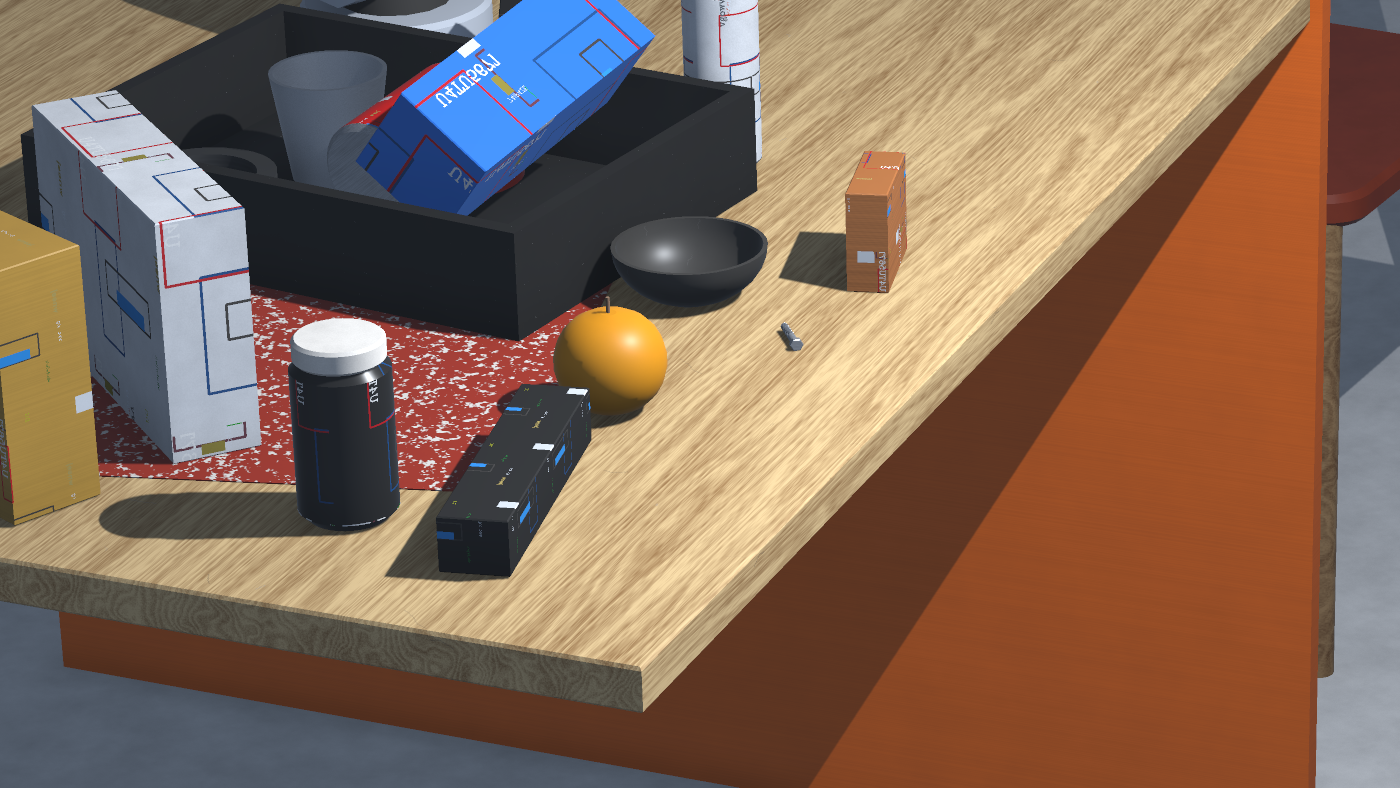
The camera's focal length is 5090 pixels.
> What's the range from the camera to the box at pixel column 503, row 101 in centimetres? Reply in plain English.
The photo places the box at pixel column 503, row 101 at a depth of 335 cm.
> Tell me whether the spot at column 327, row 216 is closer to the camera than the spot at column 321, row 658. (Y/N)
Y.
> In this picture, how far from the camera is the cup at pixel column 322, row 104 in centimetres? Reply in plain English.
Judging by eye, the cup at pixel column 322, row 104 is 350 cm from the camera.
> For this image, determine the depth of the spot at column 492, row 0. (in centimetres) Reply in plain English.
From where the picture was taken, the spot at column 492, row 0 is about 390 cm away.
